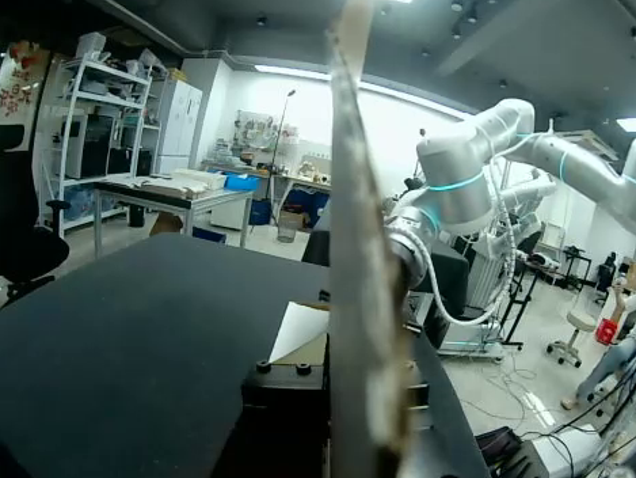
Between the spot at pixel column 549, row 186 and the spot at pixel column 118, row 94, how much farther out is the latter in meters?

1.26 m

3 m: is the spot at pixel column 491, row 336 farther than that from the camera? Write 1 for yes and 0 for no.

0

Tell me the distance from the viewpoint to the spot at pixel column 120, row 236. Answer in meters.

2.42 m

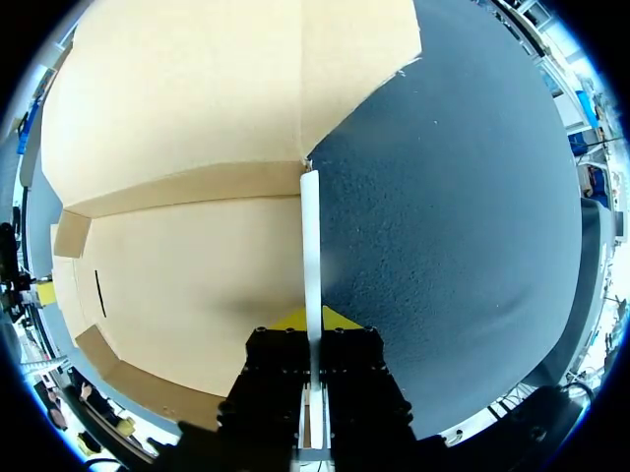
0.068 m: is the spot at pixel column 232, row 67 farther than that from the camera? Write 1 for yes and 0 for no.

1

Tell me the distance from the viewpoint to the spot at pixel column 255, row 265. Answer in meters.

0.10 m

